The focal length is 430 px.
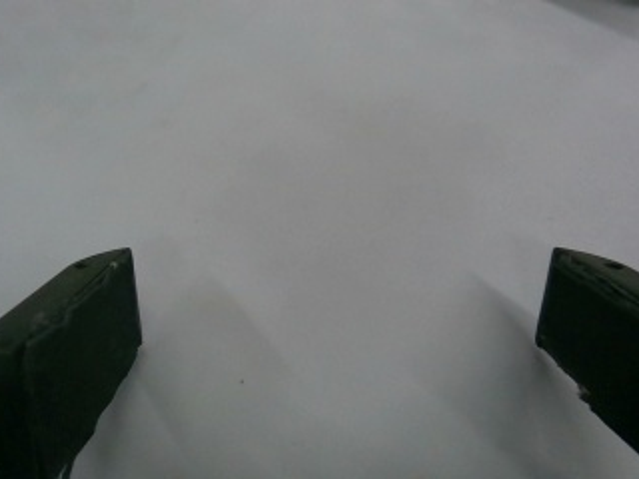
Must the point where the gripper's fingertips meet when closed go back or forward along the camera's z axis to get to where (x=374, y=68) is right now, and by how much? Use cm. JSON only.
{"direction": "forward", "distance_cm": 3.2}

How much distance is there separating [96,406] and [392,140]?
10.2 centimetres

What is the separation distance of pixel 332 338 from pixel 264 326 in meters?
0.016

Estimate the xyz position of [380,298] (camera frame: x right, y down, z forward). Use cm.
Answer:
(1.5, 1.4, 10.7)

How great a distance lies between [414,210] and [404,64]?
0.187 feet

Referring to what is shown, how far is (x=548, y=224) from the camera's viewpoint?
0.390ft

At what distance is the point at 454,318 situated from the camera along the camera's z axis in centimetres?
10.6

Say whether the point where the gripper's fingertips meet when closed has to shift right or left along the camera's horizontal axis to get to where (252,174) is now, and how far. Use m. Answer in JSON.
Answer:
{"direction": "left", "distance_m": 0.022}

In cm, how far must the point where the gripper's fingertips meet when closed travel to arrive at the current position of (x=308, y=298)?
1.0

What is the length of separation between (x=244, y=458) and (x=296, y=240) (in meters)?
0.052

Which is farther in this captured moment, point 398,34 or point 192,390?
point 398,34

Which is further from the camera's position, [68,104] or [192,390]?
[68,104]

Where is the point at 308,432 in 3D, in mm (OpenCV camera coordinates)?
(-2, 41, 92)

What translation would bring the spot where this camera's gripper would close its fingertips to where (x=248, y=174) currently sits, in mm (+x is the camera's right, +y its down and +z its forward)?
(-24, -27, 11)

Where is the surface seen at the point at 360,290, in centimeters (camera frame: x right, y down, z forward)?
(1.0, 1.3, 10.8)

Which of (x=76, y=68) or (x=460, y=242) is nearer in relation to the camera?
(x=460, y=242)

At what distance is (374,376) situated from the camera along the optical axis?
0.098 m

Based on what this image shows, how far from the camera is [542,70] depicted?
0.147 metres

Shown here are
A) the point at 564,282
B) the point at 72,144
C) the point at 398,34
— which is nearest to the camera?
the point at 564,282

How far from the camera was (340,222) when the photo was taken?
11.7cm

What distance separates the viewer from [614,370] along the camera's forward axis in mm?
73

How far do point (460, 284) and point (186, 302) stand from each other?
68 millimetres

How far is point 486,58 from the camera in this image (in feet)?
0.487

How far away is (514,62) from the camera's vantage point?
0.148m

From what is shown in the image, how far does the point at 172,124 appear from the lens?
0.429 feet

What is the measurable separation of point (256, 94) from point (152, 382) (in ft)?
0.297

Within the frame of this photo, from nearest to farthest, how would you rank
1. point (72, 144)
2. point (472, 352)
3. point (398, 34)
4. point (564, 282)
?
point (564, 282), point (472, 352), point (72, 144), point (398, 34)
